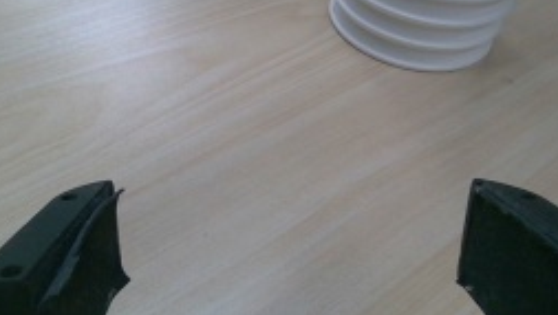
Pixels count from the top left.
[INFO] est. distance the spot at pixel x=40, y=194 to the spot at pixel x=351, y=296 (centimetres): 11.8
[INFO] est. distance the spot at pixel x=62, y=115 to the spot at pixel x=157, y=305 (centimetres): 9.7
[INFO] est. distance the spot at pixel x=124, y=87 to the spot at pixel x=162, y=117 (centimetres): 2.6
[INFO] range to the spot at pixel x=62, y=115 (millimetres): 198
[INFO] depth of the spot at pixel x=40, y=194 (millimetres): 172
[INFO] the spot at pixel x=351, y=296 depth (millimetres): 161
